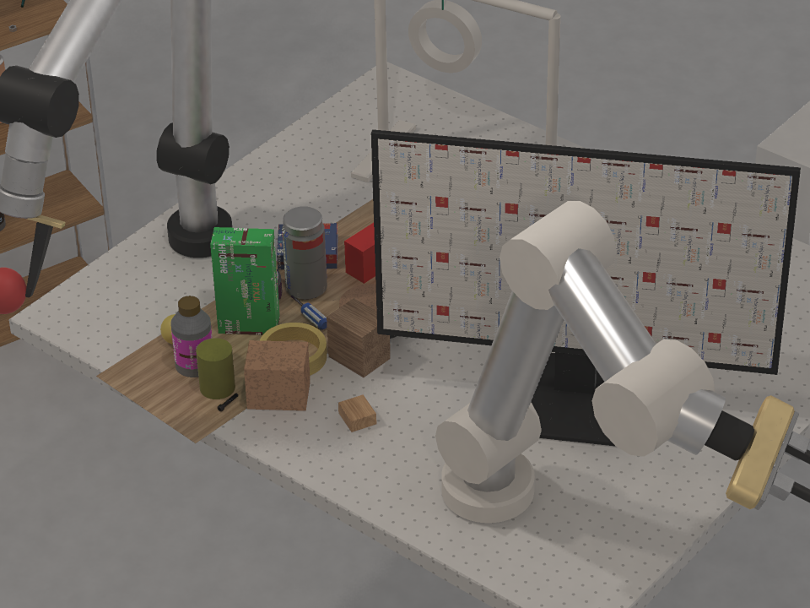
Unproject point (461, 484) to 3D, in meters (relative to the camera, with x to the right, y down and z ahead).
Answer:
(0.073, 0.233, 2.990)

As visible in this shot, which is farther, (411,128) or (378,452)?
(411,128)

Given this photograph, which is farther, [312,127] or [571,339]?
[312,127]

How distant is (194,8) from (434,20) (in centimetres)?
230.7

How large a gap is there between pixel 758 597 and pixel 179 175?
1340mm

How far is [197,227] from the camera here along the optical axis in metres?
3.407

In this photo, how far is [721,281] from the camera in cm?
298.6

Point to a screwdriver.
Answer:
[312,314]

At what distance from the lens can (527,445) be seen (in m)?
2.960

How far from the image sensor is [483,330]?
3.109 metres

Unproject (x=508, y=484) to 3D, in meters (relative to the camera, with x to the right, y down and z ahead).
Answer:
(0.133, 0.232, 2.984)

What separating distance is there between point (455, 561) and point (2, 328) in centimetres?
189.4

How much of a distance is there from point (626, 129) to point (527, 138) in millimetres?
1497

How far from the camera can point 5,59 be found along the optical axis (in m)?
5.368

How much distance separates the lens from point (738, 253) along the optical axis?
2.953 m

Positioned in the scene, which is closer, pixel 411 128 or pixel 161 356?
pixel 161 356

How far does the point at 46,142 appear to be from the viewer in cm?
288.5

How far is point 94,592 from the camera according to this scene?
13.282ft
